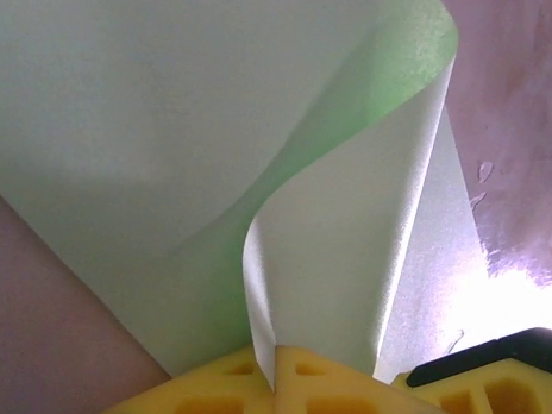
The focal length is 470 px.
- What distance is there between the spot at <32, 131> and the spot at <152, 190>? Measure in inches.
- 0.8 in
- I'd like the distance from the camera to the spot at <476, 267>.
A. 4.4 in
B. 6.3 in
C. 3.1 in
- B. 6.3 in
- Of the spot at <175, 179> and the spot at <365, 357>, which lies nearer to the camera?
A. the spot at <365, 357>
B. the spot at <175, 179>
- B. the spot at <175, 179>
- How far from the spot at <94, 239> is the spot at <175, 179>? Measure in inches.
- 0.6 in
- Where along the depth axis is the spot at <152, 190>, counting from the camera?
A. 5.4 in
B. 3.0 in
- B. 3.0 in
